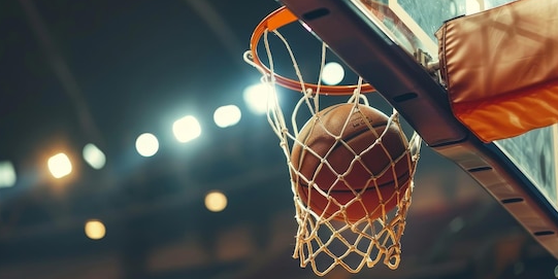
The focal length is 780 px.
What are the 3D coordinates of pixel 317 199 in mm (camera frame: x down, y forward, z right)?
(141, 1839, 90)

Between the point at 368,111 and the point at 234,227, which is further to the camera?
the point at 234,227

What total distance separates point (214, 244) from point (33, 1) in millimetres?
1559

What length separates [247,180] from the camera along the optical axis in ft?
13.7

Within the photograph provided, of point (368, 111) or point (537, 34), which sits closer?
point (537, 34)

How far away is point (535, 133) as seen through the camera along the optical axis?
83.1 inches

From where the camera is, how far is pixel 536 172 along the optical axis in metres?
2.00

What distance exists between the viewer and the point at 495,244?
4356 mm

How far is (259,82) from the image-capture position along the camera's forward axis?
13.8 feet

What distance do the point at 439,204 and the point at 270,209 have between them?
3.18ft

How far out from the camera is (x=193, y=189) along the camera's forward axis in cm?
412

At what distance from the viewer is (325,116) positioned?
1877mm

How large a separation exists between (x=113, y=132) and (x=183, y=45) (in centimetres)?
58

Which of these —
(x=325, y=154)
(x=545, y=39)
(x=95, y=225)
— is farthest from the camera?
(x=95, y=225)

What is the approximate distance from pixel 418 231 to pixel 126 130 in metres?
1.68

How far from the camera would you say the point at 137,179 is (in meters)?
4.07

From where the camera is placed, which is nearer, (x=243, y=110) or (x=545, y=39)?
(x=545, y=39)

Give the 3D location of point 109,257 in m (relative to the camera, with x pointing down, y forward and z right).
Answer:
(0.61, 3.98, -0.86)

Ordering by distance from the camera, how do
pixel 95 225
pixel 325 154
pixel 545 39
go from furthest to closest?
1. pixel 95 225
2. pixel 325 154
3. pixel 545 39

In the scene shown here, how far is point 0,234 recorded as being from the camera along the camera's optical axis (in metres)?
3.99

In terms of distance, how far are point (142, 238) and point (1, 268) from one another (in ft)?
2.39

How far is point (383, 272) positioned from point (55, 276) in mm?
1729

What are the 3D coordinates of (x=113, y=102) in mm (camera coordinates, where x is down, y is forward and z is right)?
(-194, 4060, -862)
